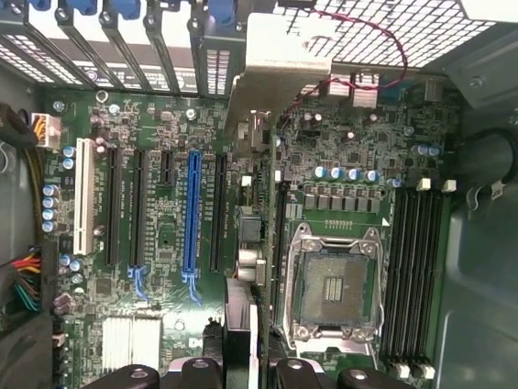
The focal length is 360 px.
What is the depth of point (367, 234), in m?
0.286
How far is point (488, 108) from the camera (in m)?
0.248
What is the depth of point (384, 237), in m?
0.287
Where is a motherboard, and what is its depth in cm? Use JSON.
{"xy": [162, 210], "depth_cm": 28.0}
